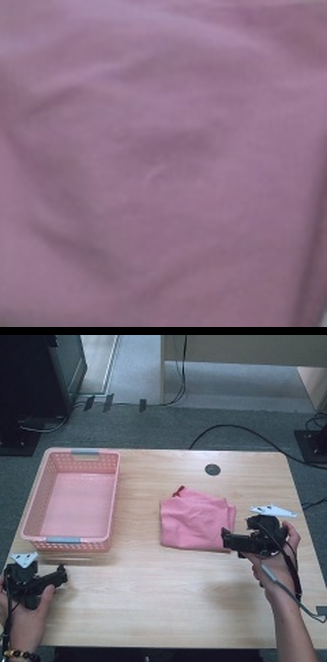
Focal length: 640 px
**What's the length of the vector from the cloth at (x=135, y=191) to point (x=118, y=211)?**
0.9 cm

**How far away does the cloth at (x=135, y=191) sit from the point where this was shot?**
21.4 cm

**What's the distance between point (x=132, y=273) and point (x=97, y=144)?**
4.7 cm

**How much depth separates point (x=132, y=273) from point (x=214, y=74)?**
3.4 cm

